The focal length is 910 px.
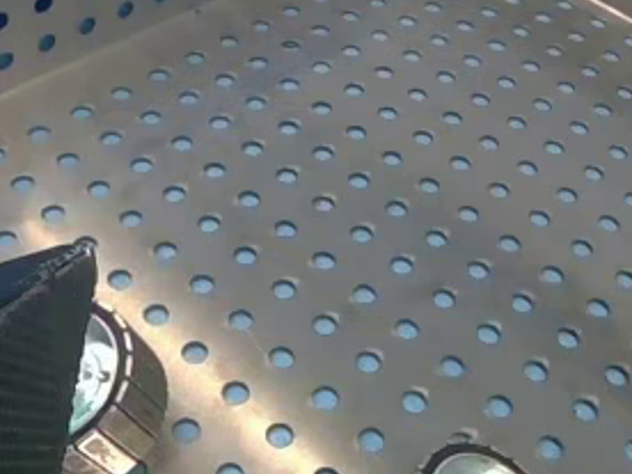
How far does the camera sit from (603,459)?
24.4cm

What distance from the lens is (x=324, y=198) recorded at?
292mm

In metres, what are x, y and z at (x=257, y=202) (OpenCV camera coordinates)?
(-0.019, -0.012, 0.287)

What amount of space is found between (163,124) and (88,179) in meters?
0.035

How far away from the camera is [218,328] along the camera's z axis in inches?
9.95

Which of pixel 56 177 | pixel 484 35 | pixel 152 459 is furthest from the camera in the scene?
pixel 484 35

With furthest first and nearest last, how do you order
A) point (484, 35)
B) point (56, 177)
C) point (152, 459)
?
point (484, 35), point (56, 177), point (152, 459)

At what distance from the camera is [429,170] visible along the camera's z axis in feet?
1.003

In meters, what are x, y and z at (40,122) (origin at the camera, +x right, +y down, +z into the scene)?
(-0.091, -0.038, 0.294)

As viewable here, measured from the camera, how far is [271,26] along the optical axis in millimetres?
343

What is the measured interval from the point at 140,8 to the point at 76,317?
245mm

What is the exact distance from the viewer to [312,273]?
271mm

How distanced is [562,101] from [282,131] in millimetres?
109

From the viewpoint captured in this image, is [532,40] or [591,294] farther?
[532,40]

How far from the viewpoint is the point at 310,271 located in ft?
0.888

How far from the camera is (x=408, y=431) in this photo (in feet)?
0.788

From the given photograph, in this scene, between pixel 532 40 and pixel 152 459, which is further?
pixel 532 40

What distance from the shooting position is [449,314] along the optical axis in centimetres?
26.8

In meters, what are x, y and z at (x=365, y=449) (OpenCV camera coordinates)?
(0.012, 0.053, 0.235)

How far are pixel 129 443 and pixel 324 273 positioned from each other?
0.290 ft

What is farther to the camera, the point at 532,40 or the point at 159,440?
the point at 532,40

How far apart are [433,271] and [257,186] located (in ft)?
0.203

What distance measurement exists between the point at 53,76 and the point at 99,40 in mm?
22
